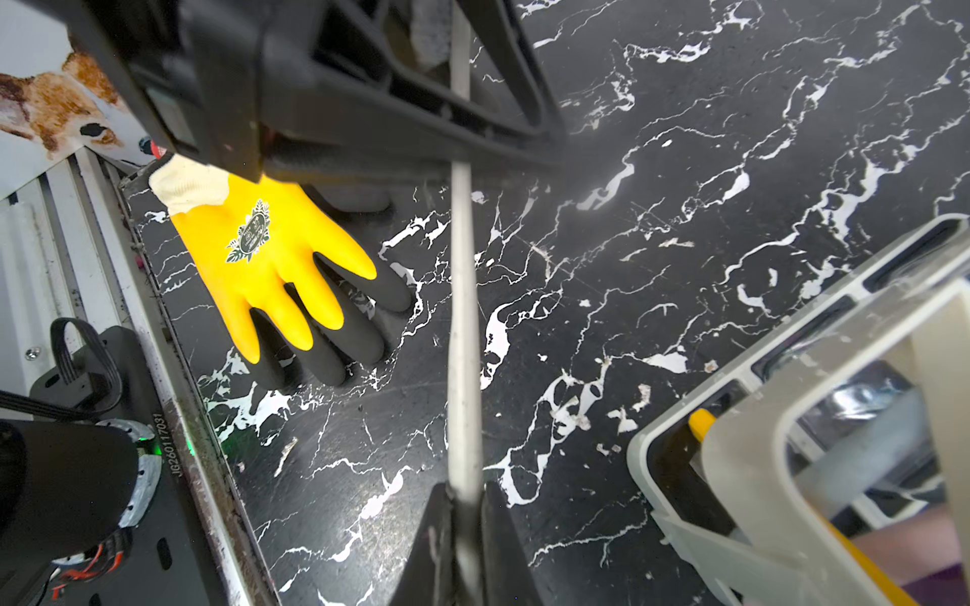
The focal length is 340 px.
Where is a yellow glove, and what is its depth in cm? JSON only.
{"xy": [260, 238], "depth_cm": 22.4}
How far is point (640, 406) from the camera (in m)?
0.188
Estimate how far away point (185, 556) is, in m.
0.180
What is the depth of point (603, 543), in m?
0.168
